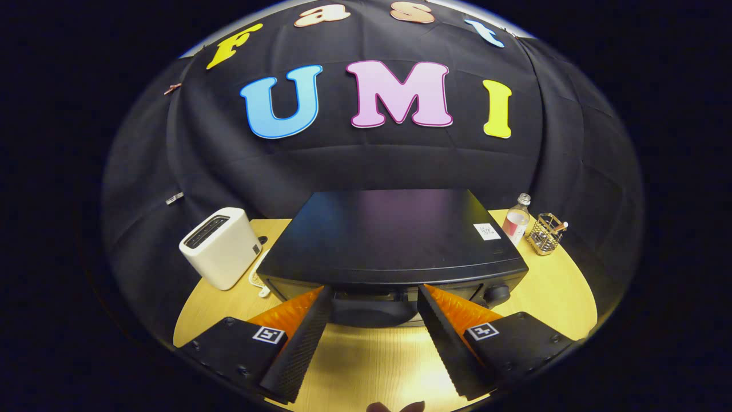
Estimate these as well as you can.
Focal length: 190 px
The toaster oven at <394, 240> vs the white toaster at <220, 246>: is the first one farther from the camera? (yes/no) no
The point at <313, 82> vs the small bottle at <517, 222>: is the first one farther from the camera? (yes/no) yes
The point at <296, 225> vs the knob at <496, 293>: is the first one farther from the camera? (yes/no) yes
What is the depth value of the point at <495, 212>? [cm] 61
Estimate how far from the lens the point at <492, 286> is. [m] 0.17
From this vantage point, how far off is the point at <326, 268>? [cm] 19
